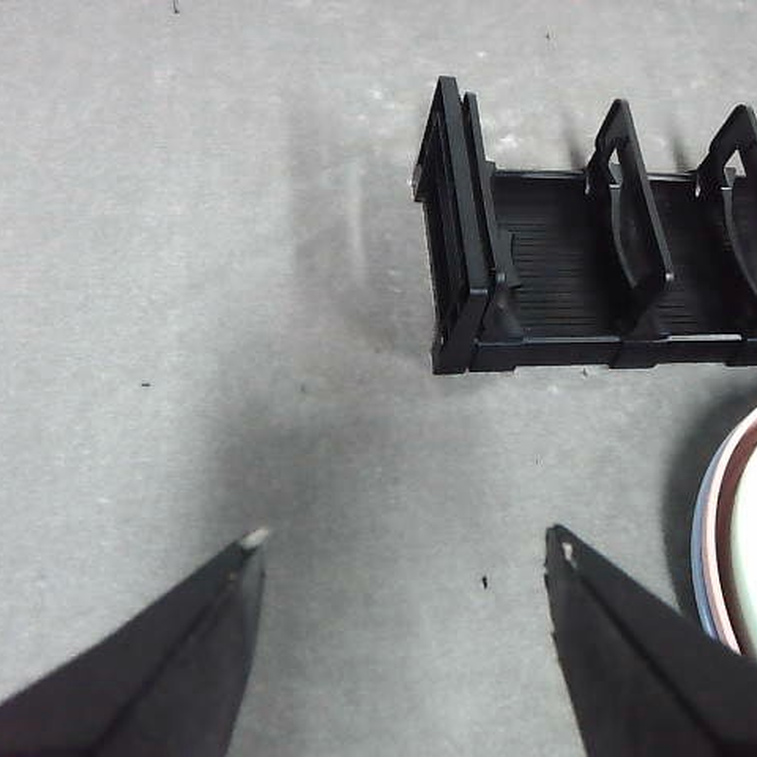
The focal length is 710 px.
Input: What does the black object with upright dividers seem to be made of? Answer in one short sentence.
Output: It seems to be made of black plastic.
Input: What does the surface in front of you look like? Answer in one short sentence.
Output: It is a plain, flat grey surface with some scuffs and dark specks.
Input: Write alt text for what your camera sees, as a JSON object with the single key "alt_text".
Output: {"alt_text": "Two dark gripper fingers over a grey surface, with a black slotted rack at the upper right and a stack of round, pastel-coloured dishes partly in view at the right edge."}
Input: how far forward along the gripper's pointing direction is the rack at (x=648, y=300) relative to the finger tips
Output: 22.0 cm
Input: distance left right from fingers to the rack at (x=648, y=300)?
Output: right by 11.2 cm
